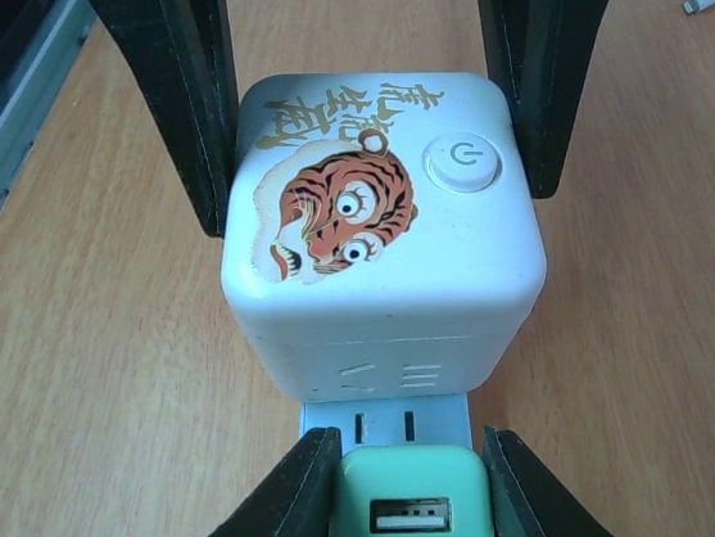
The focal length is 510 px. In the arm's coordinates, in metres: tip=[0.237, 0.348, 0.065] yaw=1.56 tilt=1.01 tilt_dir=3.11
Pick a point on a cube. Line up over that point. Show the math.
Cube: at (380, 244)
Spot straight below the gripper: (410, 458)
Offset right in the picture ≈ -0.005 m
Offset up in the picture ≈ 0.028 m
Picture right, in the arm's axes = (cos(yaw), sin(yaw)) = (cos(1.56), sin(1.56)) = (0.011, 1.000)
Picture up, in the arm's axes = (-sin(yaw), cos(yaw)) = (-1.000, 0.011)
Move = offset right × picture right + offset up × picture up = -0.005 × (0.011, 1.000) + 0.028 × (-1.000, 0.011) = (-0.028, -0.005) m
Target = tip + move = (0.237, 0.348) + (-0.028, -0.005) = (0.209, 0.343) m
Length of the move = √((-0.028)² + (-0.005)²) = 0.028 m
Already lined up (within 0.02 m)? 0.028 ≥ 0.02, so no
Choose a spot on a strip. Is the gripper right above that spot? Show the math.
Strip: at (385, 424)
Spot straight below the gripper: (410, 458)
Offset right in the picture ≈ -0.005 m
Offset up in the picture ≈ 0.014 m
Picture right, in the arm's axes = (cos(yaw), sin(yaw)) = (cos(1.56), sin(1.56)) = (0.011, 1.000)
Picture up, in the arm's axes = (-sin(yaw), cos(yaw)) = (-1.000, 0.011)
Move = offset right × picture right + offset up × picture up = -0.005 × (0.011, 1.000) + 0.014 × (-1.000, 0.011) = (-0.014, -0.005) m
Target = tip + move = (0.237, 0.348) + (-0.014, -0.005) = (0.223, 0.343) m
Length of the move = √((-0.014)² + (-0.005)²) = 0.015 m
Lined up (within 0.02 m)? 0.015 < 0.02, so yes
